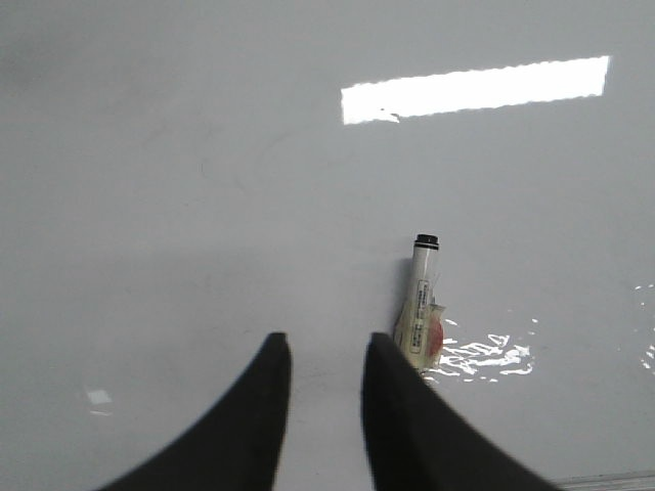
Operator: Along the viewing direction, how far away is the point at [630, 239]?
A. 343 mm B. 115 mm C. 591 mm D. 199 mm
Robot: A
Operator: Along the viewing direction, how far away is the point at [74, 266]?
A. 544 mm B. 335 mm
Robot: B
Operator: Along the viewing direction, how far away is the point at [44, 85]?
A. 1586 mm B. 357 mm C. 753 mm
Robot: B
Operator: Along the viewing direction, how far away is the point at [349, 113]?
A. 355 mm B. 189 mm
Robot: A
